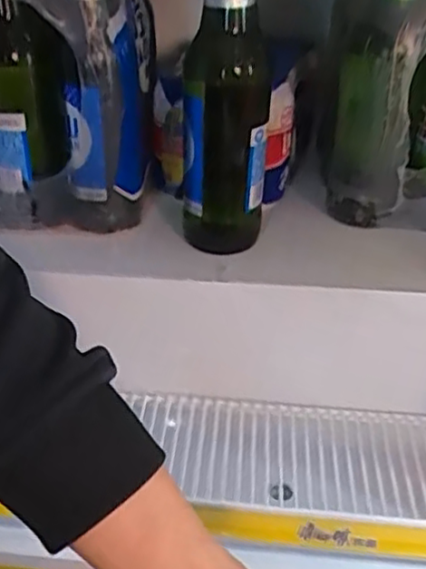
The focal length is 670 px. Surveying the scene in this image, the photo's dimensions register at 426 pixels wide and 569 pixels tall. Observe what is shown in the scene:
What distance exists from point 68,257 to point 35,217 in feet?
0.149

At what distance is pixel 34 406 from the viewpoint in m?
0.328

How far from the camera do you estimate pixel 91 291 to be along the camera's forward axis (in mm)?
571

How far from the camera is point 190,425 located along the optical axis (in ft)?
1.954

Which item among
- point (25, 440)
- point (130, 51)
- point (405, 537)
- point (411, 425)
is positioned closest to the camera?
point (25, 440)

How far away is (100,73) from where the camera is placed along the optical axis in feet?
1.702

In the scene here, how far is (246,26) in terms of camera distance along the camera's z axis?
495 mm

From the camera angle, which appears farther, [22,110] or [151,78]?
[151,78]

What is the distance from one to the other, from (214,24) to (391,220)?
0.777 ft

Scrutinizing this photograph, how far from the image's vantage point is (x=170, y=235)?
609mm

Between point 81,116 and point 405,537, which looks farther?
point 81,116

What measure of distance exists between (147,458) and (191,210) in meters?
0.268

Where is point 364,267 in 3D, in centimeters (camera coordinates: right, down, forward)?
(12.5, -1.4, 56.2)

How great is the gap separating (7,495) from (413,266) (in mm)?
375

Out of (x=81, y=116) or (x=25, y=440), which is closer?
(x=25, y=440)

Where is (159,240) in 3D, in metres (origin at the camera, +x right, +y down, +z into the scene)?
(-0.048, -0.040, 0.608)

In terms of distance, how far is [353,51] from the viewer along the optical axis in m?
0.572

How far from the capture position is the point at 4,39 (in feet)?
1.728

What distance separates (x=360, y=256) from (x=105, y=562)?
1.156 ft

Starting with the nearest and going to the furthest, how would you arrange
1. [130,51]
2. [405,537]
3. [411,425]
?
[405,537], [130,51], [411,425]

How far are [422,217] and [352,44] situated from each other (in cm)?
16.4

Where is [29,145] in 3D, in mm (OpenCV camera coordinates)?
(-154, -116, 561)

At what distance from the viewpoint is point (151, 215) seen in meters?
0.625
